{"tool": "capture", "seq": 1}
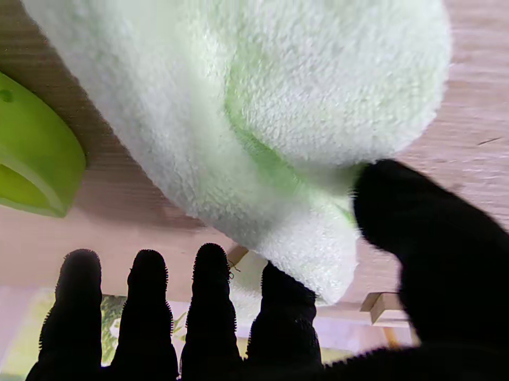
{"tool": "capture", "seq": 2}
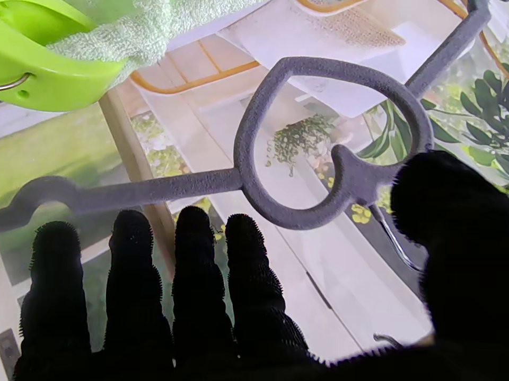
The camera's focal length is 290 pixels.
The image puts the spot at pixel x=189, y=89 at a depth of 0.38 m.
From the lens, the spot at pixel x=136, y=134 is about 0.33 m away.
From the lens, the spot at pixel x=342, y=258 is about 0.32 m away.
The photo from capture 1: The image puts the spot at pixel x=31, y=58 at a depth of 0.09 m.
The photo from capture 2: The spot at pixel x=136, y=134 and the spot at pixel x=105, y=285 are 0.17 m apart.
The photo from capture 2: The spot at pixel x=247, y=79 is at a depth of 0.41 m.
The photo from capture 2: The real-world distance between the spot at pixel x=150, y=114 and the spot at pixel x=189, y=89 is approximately 0.07 m.
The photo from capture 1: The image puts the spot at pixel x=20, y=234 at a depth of 0.22 m.
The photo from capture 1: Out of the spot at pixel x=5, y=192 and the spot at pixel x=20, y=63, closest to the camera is the spot at pixel x=20, y=63.
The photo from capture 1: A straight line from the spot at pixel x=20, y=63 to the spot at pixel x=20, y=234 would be 0.19 m long.
